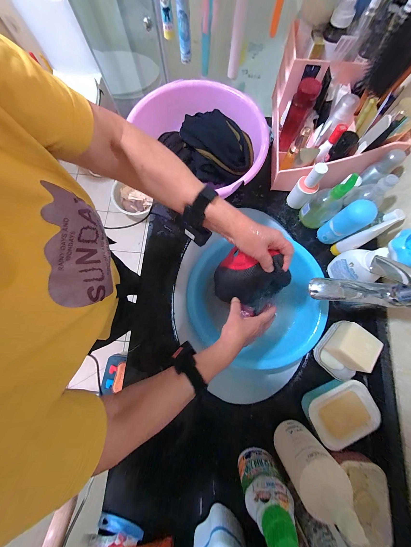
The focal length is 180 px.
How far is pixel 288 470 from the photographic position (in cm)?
32.0

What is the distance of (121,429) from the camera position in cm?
23.3

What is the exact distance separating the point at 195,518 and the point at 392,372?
47.6 centimetres

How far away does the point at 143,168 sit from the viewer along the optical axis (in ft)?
0.835

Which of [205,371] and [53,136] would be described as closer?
[53,136]

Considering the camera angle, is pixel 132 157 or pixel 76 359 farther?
pixel 132 157

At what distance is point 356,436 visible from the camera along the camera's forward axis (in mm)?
359

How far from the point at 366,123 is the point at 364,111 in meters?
0.021

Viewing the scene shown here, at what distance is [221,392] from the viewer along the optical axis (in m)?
0.431

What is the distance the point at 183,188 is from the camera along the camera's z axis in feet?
0.874

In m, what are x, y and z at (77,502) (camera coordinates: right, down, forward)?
(-0.220, 0.394, 0.317)

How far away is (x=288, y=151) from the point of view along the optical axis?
0.453 meters

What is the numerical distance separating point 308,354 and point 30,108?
1.923ft

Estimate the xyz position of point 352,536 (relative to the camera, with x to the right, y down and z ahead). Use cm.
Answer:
(17.8, 31.9, 22.4)

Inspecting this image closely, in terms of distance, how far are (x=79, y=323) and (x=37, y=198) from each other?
13.6 cm

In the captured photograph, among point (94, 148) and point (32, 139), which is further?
point (94, 148)

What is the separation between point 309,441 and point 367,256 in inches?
14.44

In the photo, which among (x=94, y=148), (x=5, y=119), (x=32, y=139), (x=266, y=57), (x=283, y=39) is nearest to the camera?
(x=5, y=119)

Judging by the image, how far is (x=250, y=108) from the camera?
1.473ft

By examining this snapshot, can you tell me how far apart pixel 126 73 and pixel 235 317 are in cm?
173.9

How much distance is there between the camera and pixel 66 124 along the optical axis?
19.2 centimetres

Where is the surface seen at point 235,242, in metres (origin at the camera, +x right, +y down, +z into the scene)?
(0.048, -0.049, 0.291)

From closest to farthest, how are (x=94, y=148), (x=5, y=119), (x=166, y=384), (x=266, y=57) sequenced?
(x=5, y=119) → (x=94, y=148) → (x=166, y=384) → (x=266, y=57)
